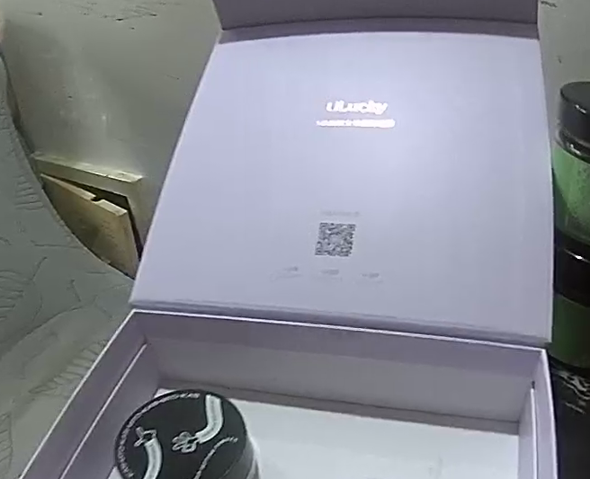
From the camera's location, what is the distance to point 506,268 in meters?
0.260

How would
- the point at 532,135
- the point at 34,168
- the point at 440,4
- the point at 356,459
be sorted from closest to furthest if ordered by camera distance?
the point at 356,459 → the point at 532,135 → the point at 440,4 → the point at 34,168

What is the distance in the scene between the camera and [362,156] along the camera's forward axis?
1.013ft

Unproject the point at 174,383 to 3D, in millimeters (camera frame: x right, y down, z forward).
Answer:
(-74, 86, 324)

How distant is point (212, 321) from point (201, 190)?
0.269ft

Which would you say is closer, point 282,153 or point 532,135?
point 532,135

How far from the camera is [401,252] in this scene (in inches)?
10.90

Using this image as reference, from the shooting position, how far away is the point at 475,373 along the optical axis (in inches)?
10.22

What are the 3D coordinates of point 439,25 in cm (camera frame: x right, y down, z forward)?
(9.5, -14.9, 34.8)

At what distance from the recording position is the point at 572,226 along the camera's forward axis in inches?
10.58

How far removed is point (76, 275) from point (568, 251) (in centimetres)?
76.3

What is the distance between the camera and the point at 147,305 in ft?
0.987

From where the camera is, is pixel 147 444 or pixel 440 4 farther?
pixel 440 4

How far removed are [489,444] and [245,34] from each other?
0.318 metres

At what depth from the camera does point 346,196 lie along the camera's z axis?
29.9 centimetres

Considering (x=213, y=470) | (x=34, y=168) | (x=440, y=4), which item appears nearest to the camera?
(x=213, y=470)

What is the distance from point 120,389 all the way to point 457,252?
0.193 m

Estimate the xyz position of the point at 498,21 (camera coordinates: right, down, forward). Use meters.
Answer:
(0.135, -0.155, 0.340)

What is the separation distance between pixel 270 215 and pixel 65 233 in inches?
26.30

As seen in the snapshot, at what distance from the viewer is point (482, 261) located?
0.869 ft

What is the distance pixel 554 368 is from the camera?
0.306 metres

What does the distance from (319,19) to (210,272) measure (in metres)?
0.204

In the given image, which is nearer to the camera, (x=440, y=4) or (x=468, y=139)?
(x=468, y=139)
